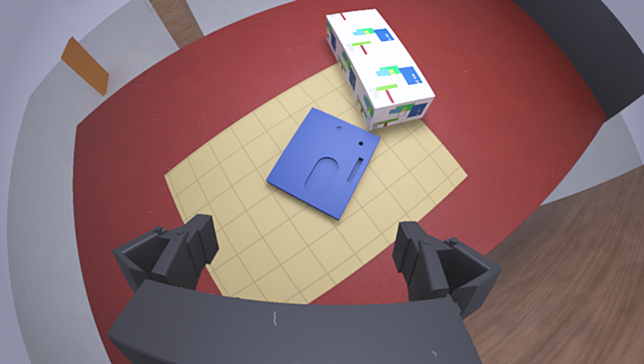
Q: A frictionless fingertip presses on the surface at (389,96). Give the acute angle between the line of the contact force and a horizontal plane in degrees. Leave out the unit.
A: 90
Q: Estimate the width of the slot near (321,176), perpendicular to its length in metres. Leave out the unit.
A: 0.036
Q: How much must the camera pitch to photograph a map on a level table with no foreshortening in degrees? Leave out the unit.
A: 17
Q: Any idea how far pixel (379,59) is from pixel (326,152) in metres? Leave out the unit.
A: 0.187
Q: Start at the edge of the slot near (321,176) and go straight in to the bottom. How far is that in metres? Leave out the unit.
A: 0.006
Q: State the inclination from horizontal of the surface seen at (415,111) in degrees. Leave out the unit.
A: 90
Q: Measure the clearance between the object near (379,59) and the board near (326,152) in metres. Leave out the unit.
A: 0.010
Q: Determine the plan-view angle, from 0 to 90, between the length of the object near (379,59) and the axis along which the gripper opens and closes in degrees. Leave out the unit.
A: 72
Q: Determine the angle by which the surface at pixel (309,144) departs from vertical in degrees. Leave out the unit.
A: 90
